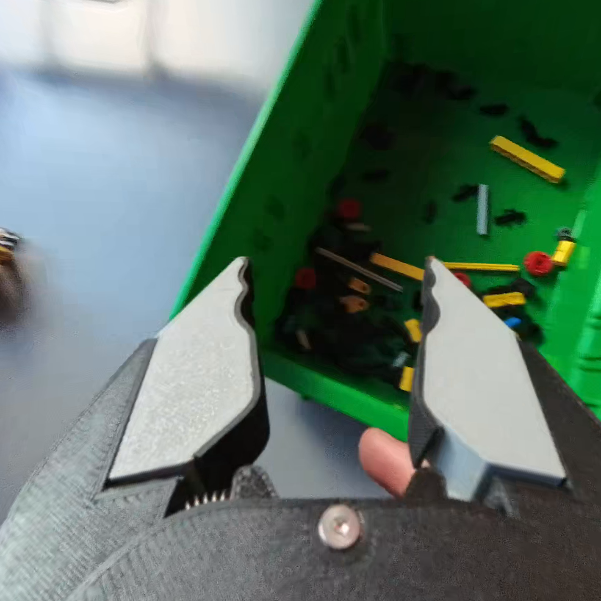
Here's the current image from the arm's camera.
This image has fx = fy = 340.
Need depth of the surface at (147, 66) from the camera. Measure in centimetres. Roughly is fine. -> 36 centimetres
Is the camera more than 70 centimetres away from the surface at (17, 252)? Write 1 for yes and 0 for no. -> 0
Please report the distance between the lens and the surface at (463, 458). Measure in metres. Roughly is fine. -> 0.06 metres
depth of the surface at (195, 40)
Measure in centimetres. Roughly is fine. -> 35 centimetres
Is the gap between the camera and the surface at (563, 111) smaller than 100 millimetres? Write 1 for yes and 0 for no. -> 0
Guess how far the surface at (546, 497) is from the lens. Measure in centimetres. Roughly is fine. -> 5 centimetres
